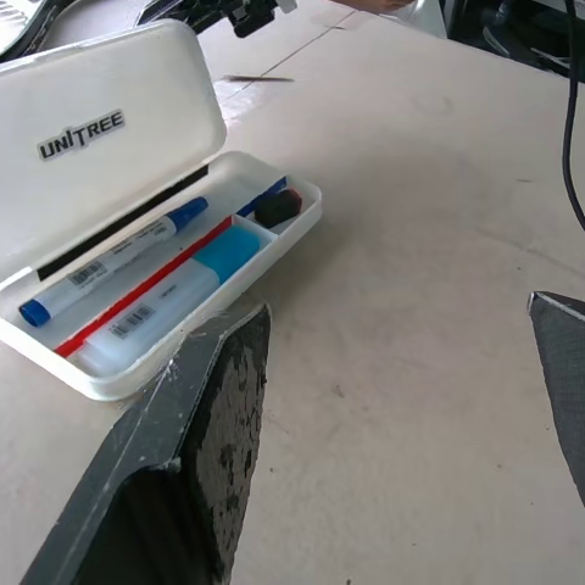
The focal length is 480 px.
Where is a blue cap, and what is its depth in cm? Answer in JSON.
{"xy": [183, 213], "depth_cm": 30.3}
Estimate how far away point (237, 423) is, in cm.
7.7
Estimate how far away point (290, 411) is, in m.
0.23
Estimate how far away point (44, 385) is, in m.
0.22
